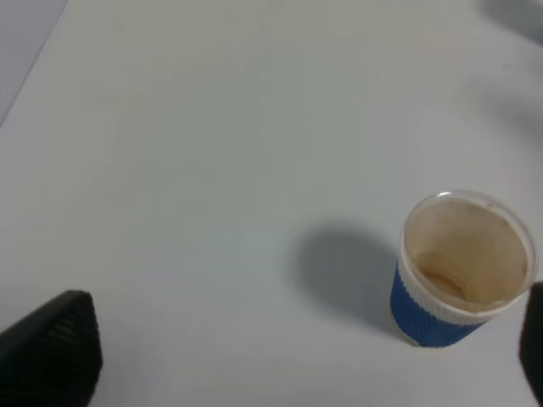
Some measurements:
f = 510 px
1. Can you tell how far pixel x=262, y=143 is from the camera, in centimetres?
50.0 centimetres.
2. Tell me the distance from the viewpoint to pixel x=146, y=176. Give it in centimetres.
48.0 centimetres.
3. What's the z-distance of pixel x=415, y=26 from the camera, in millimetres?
592 millimetres.
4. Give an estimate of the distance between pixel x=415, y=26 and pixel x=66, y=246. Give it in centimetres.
43.9 centimetres.
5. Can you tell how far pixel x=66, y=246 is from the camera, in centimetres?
44.1 centimetres.
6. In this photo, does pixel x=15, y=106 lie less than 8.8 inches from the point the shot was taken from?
No.
